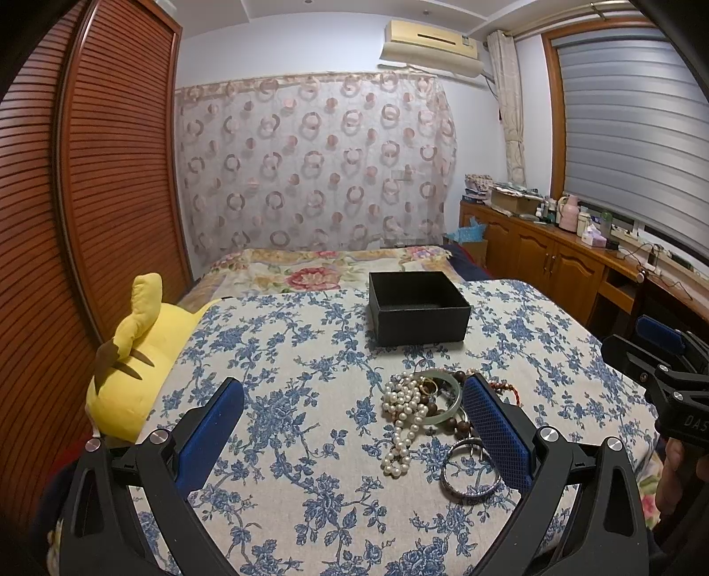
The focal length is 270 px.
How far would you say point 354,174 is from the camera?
6.604 ft

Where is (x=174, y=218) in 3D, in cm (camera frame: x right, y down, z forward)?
(-86.3, -39.9, 105.6)

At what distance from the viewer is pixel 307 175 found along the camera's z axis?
1.954 meters

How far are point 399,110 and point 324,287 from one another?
168.5cm

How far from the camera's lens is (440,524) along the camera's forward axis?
0.154m

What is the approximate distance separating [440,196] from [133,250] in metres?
2.223

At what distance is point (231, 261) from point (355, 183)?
1.218m

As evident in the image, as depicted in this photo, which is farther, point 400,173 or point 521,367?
point 400,173

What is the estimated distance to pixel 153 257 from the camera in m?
0.888

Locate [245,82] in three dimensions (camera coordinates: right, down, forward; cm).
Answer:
(-85.5, -172.2, 148.7)

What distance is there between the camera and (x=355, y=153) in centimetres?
193.1

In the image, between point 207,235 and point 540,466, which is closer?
point 540,466

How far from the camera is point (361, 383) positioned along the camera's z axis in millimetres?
306

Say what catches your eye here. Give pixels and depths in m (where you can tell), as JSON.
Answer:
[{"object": "wooden slatted wardrobe", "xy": [89, 200]}, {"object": "pearl necklace", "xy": [406, 412]}, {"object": "pale green bangle", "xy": [439, 397]}, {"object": "yellow plush toy", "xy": [133, 372], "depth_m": 0.402}, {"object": "patterned curtain", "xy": [310, 169], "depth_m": 1.936}]

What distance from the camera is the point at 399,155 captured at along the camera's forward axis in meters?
1.970

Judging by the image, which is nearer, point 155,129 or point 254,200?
point 155,129

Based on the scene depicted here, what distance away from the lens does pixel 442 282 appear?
446mm

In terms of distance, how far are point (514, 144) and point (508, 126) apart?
17.1 centimetres
